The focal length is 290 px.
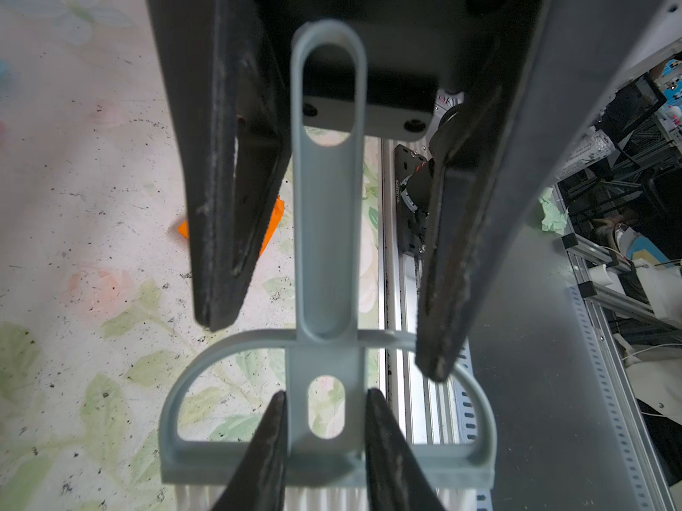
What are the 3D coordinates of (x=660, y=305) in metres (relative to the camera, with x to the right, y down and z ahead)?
(0.769, 0.111, 0.735)

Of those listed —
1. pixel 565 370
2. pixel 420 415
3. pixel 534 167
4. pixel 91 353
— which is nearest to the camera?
pixel 534 167

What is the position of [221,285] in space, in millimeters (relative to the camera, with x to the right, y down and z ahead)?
(-28, 6, 67)

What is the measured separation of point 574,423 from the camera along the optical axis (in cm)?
47.1

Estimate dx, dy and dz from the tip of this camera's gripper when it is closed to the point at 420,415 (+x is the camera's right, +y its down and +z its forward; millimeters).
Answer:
(96, 125, 247)

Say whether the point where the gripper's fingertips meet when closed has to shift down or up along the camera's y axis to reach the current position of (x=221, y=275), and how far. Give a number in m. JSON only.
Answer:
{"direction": "up", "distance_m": 0.044}

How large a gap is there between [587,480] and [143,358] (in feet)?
1.953

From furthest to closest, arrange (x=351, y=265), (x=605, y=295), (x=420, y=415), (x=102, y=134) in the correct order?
(x=605, y=295)
(x=420, y=415)
(x=102, y=134)
(x=351, y=265)

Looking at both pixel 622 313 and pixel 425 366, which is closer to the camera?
pixel 425 366

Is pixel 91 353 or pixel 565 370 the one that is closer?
pixel 91 353

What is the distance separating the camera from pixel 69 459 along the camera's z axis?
190 mm

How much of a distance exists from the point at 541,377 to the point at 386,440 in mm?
512

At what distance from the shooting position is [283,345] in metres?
0.086

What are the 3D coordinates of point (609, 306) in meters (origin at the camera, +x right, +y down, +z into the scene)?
(0.584, 0.104, 0.660)

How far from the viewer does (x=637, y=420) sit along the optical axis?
564 mm

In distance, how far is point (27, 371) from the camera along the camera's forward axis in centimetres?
19.4

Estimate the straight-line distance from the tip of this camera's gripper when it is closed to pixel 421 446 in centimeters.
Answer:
3.3

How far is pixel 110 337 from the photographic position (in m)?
0.223

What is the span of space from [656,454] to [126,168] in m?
0.915

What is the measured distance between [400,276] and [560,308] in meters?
0.384

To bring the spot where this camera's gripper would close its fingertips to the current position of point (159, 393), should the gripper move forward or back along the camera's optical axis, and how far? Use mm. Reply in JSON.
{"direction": "forward", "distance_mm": 131}

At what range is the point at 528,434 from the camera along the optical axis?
414mm

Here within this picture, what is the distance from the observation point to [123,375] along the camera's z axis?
8.64 inches

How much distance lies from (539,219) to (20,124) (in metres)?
0.857

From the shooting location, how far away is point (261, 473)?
7.0cm

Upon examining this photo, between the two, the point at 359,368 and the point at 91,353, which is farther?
the point at 91,353
